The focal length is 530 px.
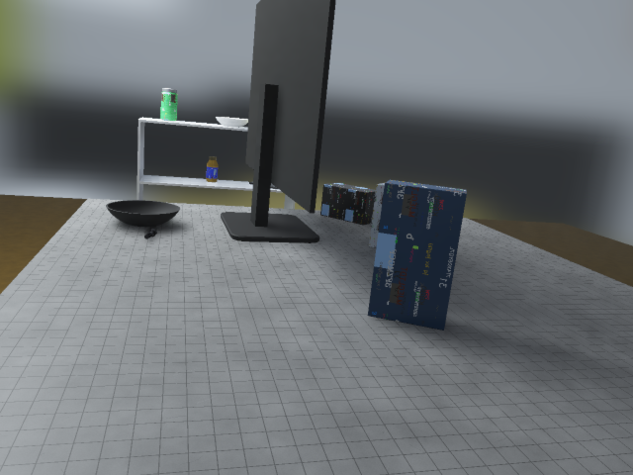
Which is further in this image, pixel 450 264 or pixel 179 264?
pixel 179 264

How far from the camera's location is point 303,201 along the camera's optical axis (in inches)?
31.46

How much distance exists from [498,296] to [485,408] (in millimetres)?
347

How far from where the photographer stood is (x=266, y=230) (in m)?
1.01

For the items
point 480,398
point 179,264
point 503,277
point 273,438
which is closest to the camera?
point 273,438

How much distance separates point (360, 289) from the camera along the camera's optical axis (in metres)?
0.75

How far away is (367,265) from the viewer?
876mm

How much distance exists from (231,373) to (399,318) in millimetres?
242

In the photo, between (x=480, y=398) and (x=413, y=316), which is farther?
(x=413, y=316)

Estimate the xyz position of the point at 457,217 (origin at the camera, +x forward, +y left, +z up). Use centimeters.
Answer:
(60.1, -16.1, 2.3)

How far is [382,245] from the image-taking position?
0.63m

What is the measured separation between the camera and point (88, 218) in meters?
1.01

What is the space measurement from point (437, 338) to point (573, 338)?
18.1 cm

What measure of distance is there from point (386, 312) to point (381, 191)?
14.78 inches

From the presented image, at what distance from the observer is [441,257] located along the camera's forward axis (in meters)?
0.61

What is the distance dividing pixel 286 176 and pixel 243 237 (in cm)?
13.6

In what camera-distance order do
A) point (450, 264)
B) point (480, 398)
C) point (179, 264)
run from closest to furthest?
point (480, 398) → point (450, 264) → point (179, 264)

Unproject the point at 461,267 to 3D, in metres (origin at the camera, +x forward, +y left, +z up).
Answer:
(0.923, -0.254, -0.053)

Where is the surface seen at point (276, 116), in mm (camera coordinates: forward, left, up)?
(996, 76, 229)

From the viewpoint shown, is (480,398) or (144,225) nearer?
(480,398)

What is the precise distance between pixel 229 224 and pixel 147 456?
2.287ft

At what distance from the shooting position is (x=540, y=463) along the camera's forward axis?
39.5 centimetres

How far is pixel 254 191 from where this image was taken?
3.430 ft
